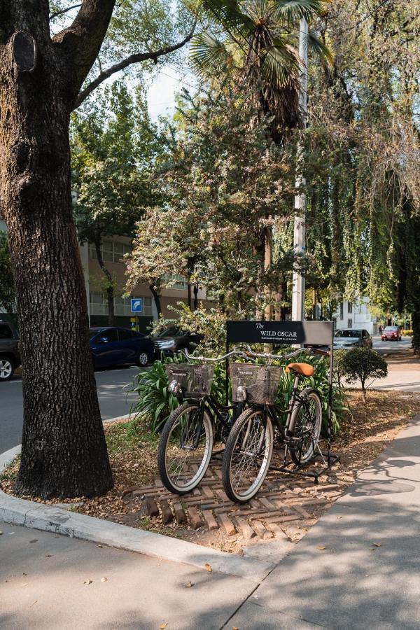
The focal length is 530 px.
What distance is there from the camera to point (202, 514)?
4.29m

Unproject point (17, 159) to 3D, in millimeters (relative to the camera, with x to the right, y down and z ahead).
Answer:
(-1653, -1334, 4555)

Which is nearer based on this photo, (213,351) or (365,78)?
(213,351)

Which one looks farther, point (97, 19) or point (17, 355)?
point (17, 355)

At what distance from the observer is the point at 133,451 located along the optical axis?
6324 millimetres

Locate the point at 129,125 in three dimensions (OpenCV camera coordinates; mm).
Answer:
(-3572, -8439, 23594)

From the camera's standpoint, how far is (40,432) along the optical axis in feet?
15.3

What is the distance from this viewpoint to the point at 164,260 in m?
7.52

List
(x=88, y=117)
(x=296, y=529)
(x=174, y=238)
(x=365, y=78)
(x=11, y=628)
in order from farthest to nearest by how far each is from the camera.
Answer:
(x=88, y=117) > (x=365, y=78) > (x=174, y=238) > (x=296, y=529) > (x=11, y=628)

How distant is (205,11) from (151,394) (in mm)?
6848

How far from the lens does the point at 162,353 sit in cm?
802

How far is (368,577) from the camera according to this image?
3252 mm

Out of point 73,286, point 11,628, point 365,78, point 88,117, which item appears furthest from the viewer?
point 88,117

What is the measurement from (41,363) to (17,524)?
1.32m

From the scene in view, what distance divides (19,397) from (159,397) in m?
5.47

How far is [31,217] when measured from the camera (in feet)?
15.2

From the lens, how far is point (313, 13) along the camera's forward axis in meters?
10.2

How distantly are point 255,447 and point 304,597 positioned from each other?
5.75ft

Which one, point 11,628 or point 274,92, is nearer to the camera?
point 11,628

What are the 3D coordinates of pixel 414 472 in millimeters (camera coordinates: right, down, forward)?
(2081, 1610, 5398)

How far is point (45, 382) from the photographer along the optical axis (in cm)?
466

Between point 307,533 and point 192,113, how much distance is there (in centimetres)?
607

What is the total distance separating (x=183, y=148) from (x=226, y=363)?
10.8 ft
